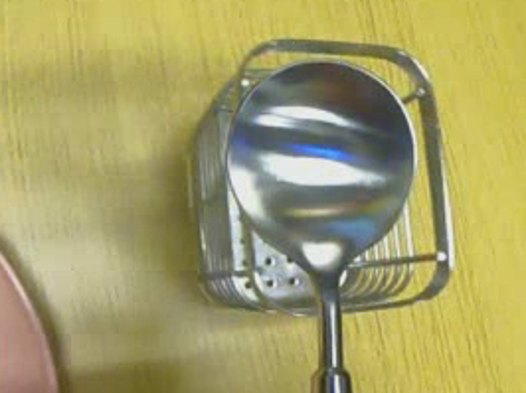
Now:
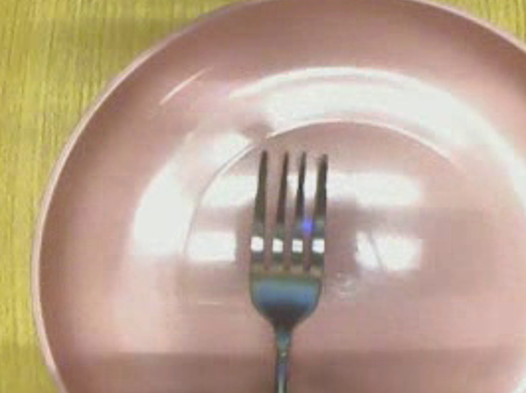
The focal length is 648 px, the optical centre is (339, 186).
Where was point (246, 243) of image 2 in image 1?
out of view
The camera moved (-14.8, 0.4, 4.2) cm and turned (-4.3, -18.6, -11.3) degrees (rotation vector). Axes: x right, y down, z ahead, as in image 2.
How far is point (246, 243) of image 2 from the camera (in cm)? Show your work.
Same point in image 1: out of view, so can't triangulate
Estimated depth ≈ 21.3 cm
